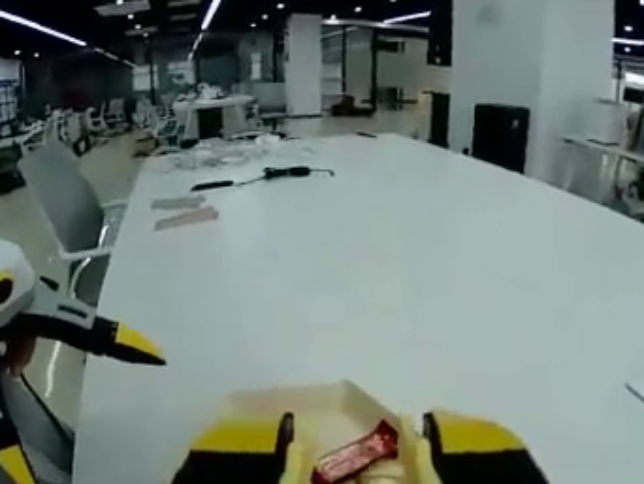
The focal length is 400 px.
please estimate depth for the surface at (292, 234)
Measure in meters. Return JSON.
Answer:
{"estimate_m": 0.764}
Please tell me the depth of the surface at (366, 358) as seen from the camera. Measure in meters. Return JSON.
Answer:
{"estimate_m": 0.435}
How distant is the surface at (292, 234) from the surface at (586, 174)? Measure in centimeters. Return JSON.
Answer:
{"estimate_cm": 304.1}
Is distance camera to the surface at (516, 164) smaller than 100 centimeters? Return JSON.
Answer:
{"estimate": false}
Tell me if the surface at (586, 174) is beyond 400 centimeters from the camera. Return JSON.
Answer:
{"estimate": false}
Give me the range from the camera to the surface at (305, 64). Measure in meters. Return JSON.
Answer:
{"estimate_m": 5.955}
